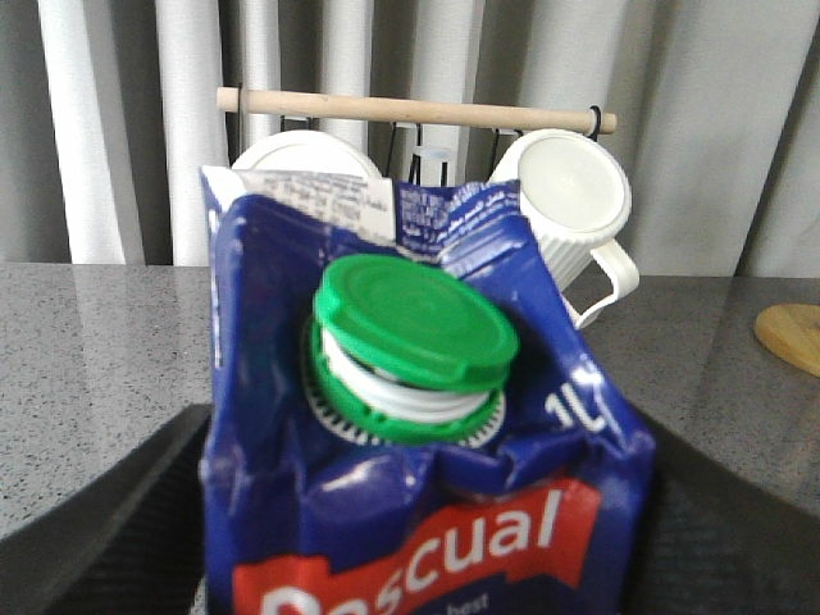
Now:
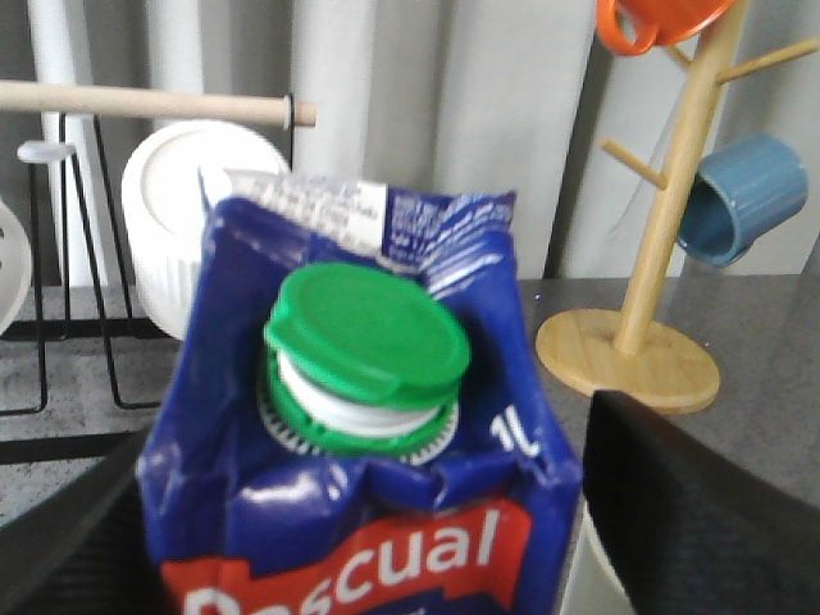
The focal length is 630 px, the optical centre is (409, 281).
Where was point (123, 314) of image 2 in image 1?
hidden
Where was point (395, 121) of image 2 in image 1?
hidden
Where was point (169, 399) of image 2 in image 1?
on the gripper
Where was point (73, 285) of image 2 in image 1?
hidden
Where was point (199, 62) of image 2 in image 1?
[464, 82]
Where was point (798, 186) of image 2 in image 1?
out of view
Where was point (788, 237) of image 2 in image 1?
out of view
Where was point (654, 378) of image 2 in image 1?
out of view
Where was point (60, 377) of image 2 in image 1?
hidden
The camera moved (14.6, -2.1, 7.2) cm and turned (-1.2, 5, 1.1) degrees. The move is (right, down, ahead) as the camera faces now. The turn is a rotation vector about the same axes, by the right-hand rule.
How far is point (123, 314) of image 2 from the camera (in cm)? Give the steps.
Same point in image 1: hidden, so can't triangulate
Depth by eye ≈ 46.0 cm
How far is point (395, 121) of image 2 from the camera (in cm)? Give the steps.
Same point in image 1: hidden, so can't triangulate
Depth by eye ≈ 54.2 cm
